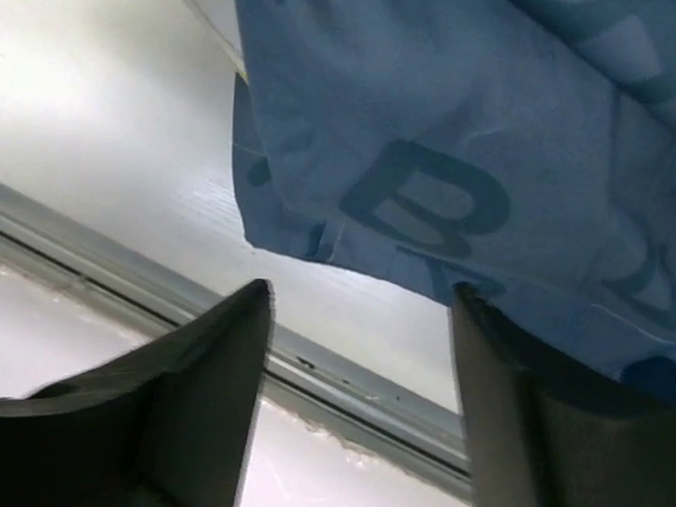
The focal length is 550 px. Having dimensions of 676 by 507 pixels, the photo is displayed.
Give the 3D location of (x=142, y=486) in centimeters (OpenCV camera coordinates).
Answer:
(-2.5, 3.0, 7.5)

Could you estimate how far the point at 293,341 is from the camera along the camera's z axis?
0.322 meters

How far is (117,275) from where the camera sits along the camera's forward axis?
13.61 inches

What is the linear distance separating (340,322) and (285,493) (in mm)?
116

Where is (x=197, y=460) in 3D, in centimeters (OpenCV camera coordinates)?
(-2.4, 3.5, 9.6)

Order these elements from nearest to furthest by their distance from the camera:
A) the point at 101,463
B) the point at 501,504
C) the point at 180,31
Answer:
the point at 101,463
the point at 501,504
the point at 180,31

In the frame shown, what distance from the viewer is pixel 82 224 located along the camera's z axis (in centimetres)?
34.4

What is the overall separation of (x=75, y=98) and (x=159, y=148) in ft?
0.196

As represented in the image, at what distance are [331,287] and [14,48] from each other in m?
0.232

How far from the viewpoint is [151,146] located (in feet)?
1.035

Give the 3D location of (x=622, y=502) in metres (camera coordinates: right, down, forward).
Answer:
(0.027, 0.024, 0.052)

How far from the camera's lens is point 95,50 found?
0.310 meters

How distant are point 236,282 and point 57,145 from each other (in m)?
0.136

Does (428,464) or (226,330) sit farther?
(428,464)

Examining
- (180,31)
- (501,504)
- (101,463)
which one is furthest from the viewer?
(180,31)

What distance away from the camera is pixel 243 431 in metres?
0.125

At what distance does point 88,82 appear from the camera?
31.7 cm

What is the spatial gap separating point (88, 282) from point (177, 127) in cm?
11.7

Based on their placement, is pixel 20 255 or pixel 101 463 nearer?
pixel 101 463

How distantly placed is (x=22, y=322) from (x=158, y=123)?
0.527 feet

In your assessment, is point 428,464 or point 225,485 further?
point 428,464

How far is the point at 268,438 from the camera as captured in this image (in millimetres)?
333

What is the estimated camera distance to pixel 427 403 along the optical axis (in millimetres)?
307
